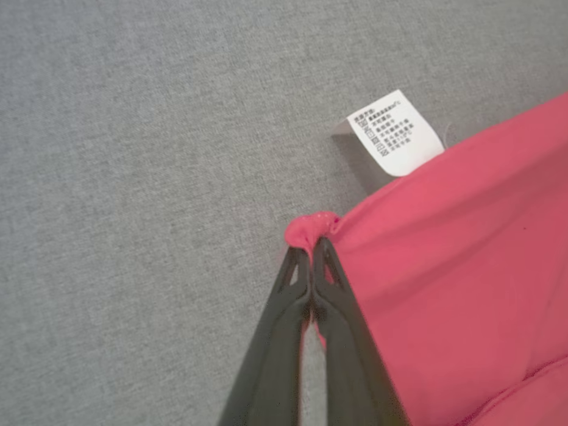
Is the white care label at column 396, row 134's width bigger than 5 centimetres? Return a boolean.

false

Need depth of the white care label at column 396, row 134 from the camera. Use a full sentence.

The range from the camera to the white care label at column 396, row 134 is 12.4 centimetres.

